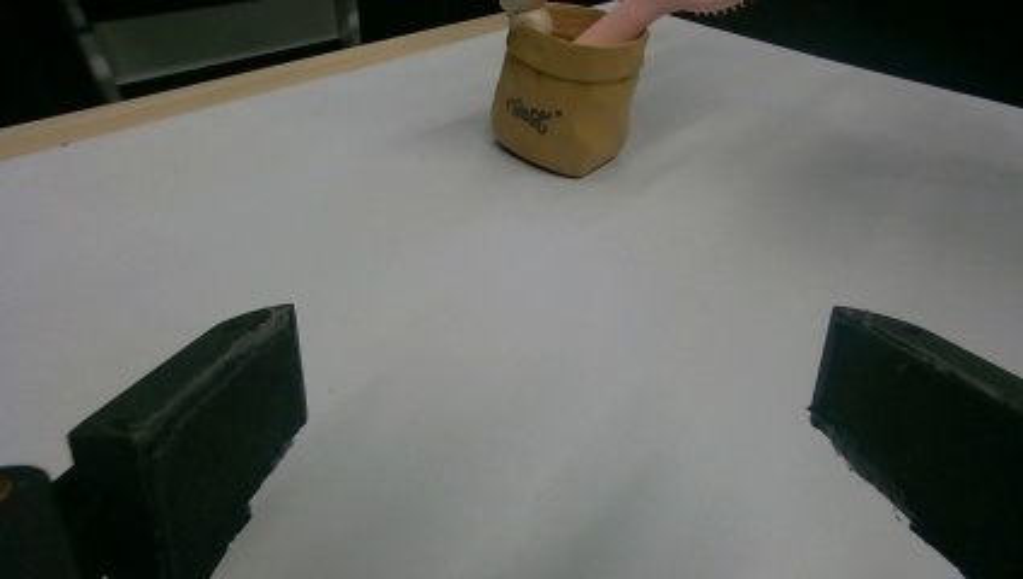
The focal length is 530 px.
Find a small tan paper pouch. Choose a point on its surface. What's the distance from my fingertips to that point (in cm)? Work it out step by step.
Where the fingertips would meet: pixel (556, 324), depth ≈ 11.4 cm
Small tan paper pouch: pixel (565, 83), depth ≈ 27.9 cm
Ahead = object depth − fingertip depth = 27.9 − 11.4 = 16.5 cm
Right of the fingertips ≈ 1.9 cm
Down from the fingertips ≈ -11.8 cm
Total distance = √(ahead² + right² + down²) = √(16.5² + 1.9² + (-11.8)²) = 20.4 cm
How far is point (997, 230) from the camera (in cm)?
31.6
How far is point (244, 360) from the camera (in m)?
0.071
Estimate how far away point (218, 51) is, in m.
1.512
